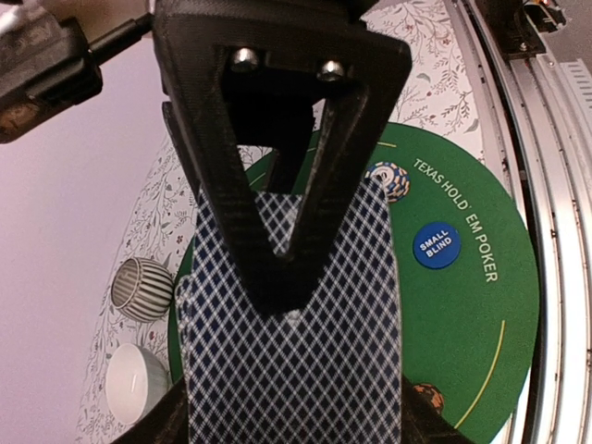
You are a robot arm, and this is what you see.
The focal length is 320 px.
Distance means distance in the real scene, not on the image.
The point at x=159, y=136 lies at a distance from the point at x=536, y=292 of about 82.8 cm.
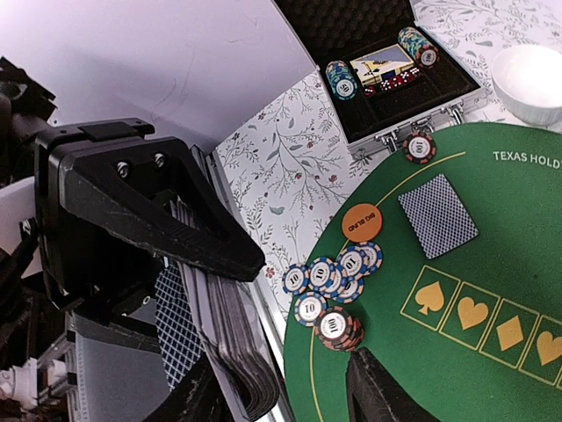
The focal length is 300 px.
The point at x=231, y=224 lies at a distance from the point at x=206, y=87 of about 52.7 cm.
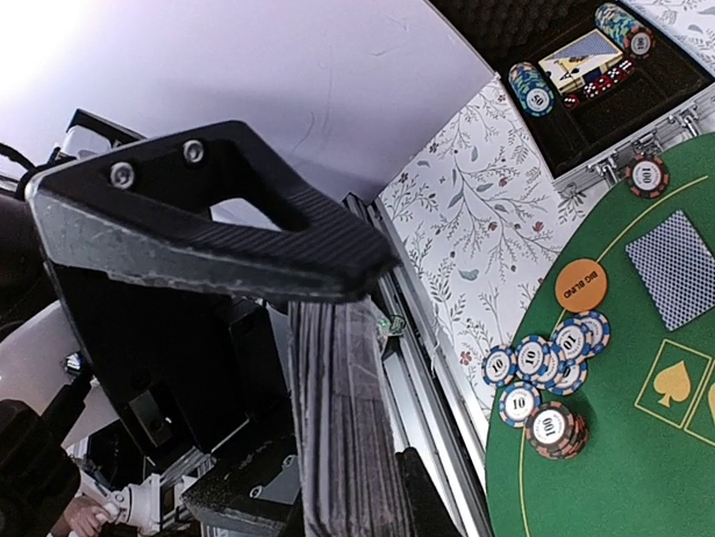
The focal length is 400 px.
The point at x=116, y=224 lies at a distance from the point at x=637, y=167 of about 36.7 cm.
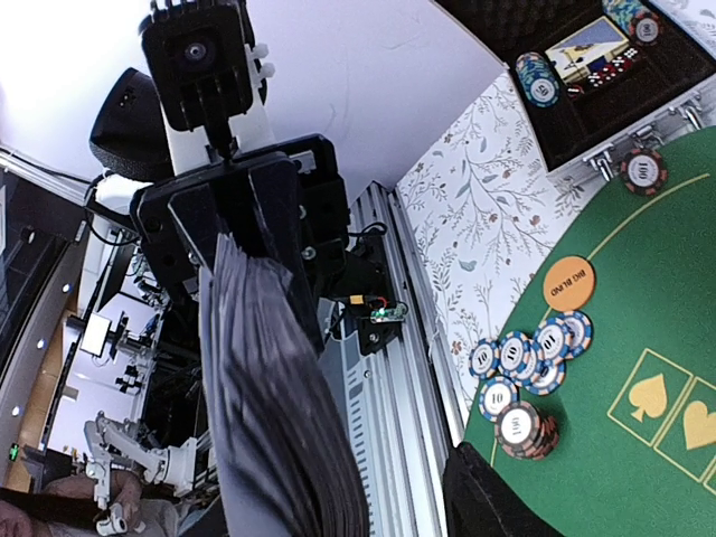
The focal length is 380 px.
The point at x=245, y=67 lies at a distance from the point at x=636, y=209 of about 29.5 cm.
